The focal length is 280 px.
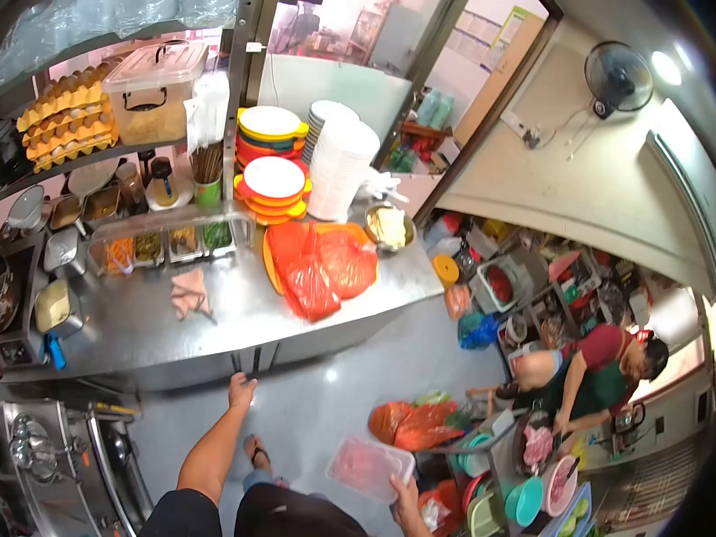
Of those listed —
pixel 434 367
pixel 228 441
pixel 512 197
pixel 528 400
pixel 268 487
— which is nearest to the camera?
pixel 228 441

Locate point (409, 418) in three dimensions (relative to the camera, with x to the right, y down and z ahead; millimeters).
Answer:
(298, 797, 1298)

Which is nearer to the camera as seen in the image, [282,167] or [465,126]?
[282,167]

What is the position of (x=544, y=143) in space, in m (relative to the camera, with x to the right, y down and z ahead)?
(1.094, -0.712, 1.182)

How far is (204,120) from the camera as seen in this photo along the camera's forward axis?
1.590 ft

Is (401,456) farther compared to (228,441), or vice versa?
(401,456)

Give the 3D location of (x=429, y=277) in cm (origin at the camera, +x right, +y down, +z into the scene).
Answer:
(27.2, 3.2, 102.5)

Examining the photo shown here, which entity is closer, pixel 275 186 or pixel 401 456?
pixel 401 456

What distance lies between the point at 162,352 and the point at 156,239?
1.196 feet

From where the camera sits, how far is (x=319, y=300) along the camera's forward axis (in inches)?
29.25

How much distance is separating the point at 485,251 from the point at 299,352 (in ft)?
4.927

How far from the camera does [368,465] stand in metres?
0.577

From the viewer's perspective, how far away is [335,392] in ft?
4.897

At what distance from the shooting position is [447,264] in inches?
75.38

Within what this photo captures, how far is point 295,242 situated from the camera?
80.4 cm

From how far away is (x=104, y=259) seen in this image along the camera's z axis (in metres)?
0.573

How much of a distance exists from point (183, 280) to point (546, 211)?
177.7cm

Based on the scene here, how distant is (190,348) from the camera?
615mm

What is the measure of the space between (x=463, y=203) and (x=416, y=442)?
1.512m

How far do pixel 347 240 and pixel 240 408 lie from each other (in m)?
0.564

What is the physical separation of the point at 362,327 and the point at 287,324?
0.875m

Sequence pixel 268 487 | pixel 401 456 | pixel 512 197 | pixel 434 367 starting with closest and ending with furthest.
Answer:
pixel 401 456 → pixel 268 487 → pixel 512 197 → pixel 434 367

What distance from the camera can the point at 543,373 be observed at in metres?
1.011
